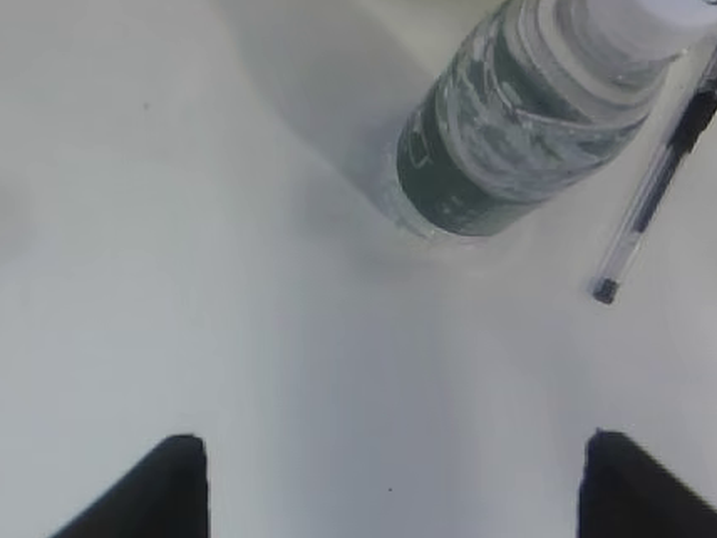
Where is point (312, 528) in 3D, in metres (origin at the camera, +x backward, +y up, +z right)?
(-0.319, -0.100, -0.018)

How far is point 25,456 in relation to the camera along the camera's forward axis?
304mm

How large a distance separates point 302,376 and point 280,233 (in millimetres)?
59

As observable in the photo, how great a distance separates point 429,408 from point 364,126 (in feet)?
0.403

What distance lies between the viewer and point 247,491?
0.317m

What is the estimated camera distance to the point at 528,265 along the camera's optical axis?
0.359 metres

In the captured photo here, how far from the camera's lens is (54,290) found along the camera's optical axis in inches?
12.50

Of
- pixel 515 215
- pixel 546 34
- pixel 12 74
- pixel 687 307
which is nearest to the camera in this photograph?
pixel 546 34

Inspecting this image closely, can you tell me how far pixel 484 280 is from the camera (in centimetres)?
35.3

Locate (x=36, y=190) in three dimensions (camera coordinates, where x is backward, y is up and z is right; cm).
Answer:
(-32.3, 3.0, -12.4)

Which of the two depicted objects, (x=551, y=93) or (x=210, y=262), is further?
(x=210, y=262)

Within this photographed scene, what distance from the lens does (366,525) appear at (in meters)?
0.323

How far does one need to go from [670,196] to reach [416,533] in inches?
7.55

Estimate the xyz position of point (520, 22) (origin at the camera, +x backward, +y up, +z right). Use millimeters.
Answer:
(-229, 68, 45)

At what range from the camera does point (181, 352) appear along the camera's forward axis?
0.322 m

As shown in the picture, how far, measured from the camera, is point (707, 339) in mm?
370

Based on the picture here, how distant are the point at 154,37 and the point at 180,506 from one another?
277mm

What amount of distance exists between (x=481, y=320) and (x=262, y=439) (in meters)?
0.104

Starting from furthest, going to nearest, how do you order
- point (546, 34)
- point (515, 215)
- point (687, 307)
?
point (687, 307)
point (515, 215)
point (546, 34)

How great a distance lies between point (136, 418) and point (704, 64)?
0.304 m

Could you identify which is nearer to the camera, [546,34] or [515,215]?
[546,34]

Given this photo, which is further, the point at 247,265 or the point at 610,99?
the point at 247,265

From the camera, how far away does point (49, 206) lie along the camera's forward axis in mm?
323
